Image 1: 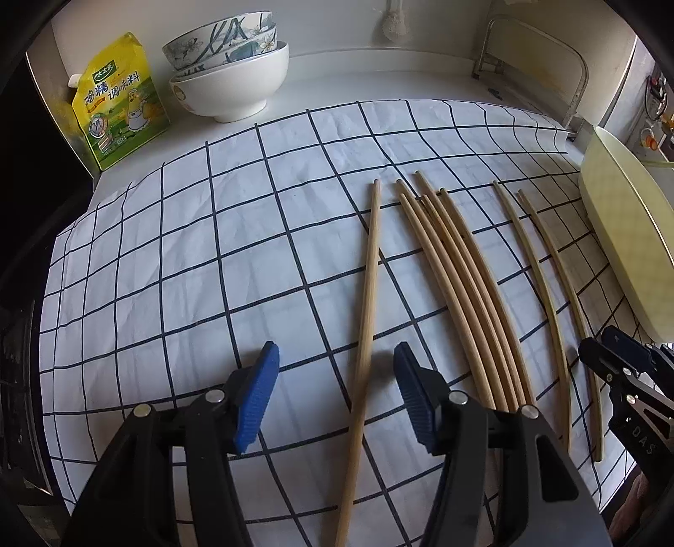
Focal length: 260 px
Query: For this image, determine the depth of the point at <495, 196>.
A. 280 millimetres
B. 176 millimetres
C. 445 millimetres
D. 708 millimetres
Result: B
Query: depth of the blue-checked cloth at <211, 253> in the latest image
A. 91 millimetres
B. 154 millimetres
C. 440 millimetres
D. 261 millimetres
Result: B
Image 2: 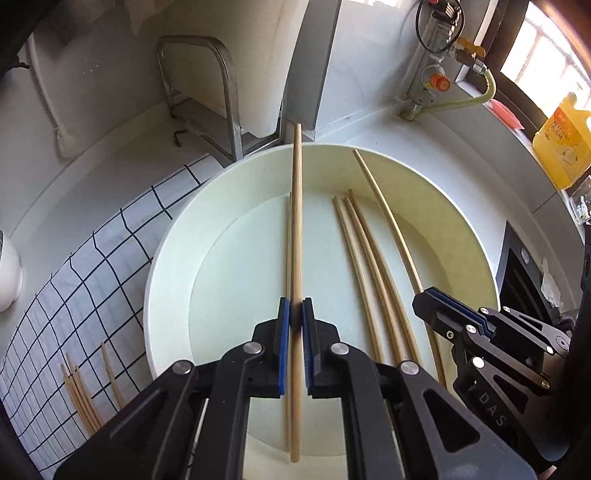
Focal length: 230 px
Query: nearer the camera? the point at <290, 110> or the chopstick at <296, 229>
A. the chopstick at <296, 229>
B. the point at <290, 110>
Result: A
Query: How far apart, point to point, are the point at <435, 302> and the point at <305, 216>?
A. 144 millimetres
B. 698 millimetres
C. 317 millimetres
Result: A
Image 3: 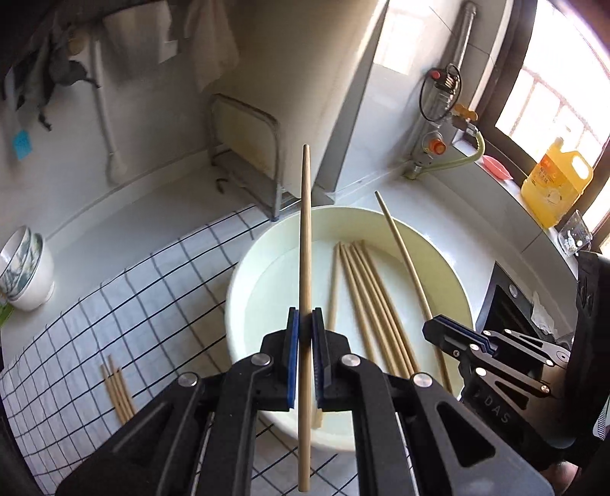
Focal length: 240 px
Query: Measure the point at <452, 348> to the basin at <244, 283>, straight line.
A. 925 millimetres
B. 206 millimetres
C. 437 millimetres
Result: B
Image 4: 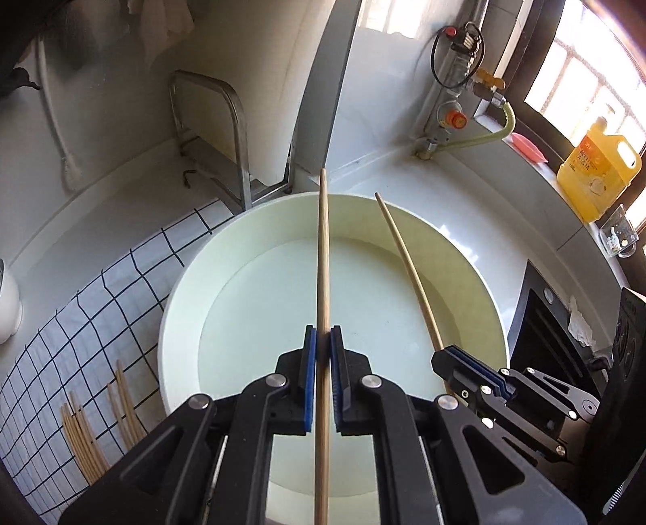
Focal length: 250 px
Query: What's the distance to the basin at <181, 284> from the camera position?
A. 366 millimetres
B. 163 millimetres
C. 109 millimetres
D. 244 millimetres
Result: B
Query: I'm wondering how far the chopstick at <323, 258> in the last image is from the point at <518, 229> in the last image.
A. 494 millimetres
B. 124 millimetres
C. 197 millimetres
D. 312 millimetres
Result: A
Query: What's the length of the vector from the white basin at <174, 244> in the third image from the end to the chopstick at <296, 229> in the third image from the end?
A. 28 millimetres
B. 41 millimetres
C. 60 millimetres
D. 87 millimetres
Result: D
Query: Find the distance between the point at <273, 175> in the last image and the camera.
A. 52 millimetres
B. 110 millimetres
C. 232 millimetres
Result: C
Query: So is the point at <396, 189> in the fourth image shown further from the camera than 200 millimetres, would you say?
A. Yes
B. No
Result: A
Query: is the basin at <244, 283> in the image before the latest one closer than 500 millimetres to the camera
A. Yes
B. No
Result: A
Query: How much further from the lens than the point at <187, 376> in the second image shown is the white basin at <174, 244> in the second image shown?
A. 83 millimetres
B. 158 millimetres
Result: A
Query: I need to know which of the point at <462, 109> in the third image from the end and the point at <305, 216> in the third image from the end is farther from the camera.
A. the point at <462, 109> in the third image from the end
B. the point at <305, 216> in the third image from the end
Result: A
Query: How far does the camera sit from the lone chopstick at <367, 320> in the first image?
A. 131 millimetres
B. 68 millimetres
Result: A
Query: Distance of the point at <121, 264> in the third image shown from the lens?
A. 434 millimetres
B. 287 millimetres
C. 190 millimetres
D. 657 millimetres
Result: B
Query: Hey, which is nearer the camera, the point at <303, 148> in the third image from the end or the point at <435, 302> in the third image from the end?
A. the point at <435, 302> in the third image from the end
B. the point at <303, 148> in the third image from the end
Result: A
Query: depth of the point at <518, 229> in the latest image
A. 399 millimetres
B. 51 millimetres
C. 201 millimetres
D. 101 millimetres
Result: A
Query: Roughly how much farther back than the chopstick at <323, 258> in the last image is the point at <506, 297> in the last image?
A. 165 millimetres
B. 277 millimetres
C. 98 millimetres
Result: A
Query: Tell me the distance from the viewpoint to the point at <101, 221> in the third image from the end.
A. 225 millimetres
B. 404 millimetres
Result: A
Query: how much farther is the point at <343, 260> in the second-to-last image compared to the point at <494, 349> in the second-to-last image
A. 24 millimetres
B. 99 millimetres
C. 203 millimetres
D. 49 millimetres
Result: C
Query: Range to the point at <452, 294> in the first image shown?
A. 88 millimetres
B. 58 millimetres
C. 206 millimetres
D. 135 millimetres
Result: D
